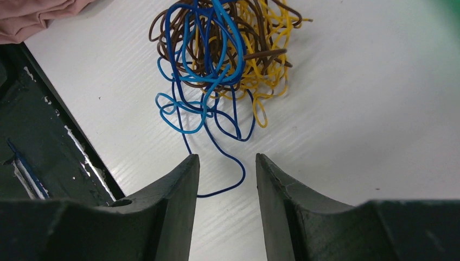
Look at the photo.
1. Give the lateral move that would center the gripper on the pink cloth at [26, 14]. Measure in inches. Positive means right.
-6.9
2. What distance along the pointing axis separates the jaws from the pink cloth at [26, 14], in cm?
12.6
